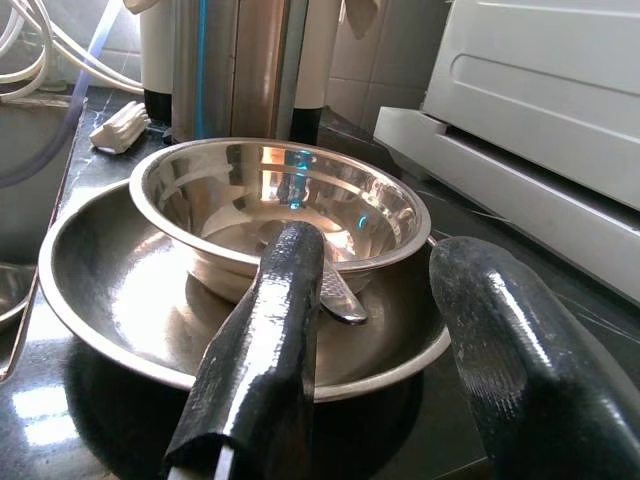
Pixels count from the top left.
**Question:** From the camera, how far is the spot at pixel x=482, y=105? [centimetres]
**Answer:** roughly 45cm

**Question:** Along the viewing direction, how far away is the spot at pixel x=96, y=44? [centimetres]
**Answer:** roughly 45cm

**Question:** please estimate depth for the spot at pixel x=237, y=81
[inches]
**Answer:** roughly 13in

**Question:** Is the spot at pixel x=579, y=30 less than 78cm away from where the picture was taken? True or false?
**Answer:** true

